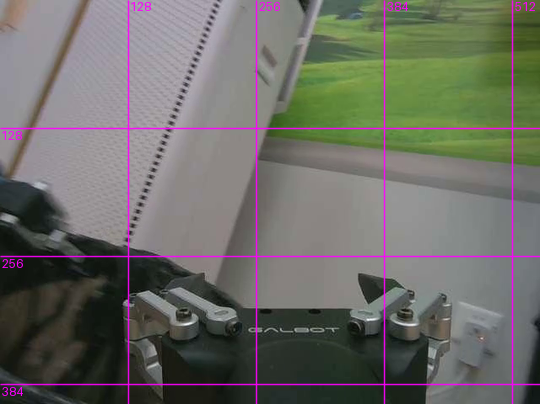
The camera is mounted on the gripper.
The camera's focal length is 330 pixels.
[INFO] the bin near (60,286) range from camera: 29.9 centimetres
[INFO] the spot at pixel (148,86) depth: 69.3 centimetres
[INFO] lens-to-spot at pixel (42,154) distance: 84.0 centimetres
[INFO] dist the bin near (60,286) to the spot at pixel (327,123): 88.0 centimetres
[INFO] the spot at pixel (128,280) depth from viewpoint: 33.9 centimetres
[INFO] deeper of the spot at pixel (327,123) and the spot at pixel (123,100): the spot at pixel (327,123)
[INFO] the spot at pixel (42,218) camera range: 25.6 centimetres
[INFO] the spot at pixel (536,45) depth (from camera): 79.6 centimetres
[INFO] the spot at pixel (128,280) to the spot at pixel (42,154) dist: 69.1 centimetres
